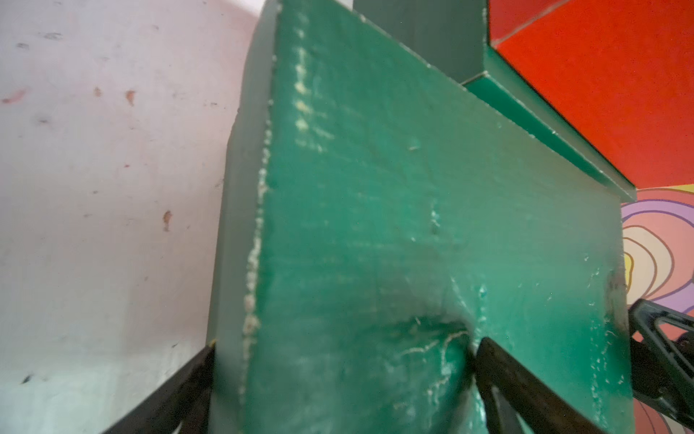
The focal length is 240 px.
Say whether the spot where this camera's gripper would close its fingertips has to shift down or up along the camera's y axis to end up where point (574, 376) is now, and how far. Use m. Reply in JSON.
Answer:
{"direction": "down", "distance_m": 0.047}

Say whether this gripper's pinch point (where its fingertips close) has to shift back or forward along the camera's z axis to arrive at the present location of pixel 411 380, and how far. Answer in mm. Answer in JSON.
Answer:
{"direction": "back", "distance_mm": 18}

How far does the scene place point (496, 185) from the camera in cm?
10.9

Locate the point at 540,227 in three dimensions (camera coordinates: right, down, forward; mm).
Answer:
(107, 7, 135)

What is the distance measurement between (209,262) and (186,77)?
103 mm

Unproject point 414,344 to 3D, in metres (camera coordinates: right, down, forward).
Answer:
(0.021, 0.039, 0.078)

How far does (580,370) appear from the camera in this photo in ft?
0.533

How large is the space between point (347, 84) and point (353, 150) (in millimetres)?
17

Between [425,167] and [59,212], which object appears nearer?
[425,167]

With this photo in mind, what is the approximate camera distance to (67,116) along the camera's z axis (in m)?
0.116

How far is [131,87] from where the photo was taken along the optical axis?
130 millimetres

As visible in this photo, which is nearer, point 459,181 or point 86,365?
point 459,181

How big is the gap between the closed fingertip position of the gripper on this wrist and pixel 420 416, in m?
0.031

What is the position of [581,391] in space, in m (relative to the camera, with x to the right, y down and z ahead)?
(0.154, 0.110, 0.160)

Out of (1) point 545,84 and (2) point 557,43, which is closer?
(2) point 557,43

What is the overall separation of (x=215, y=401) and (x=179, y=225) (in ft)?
0.323

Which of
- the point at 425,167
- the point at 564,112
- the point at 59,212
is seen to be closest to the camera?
the point at 425,167

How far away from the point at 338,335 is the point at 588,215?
0.225 metres

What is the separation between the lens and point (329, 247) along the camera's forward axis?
62 millimetres

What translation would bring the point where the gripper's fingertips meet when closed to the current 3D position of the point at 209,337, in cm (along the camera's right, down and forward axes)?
(-7.9, 1.6, 4.3)

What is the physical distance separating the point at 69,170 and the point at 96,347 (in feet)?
0.264

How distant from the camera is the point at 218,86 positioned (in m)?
0.153

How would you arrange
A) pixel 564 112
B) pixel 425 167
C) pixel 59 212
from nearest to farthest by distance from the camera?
pixel 425 167
pixel 59 212
pixel 564 112

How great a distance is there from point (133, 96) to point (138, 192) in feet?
0.160

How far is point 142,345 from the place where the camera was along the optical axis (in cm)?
12.6

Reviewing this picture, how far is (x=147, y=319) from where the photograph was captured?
0.418 ft

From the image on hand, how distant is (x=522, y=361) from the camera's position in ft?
0.388
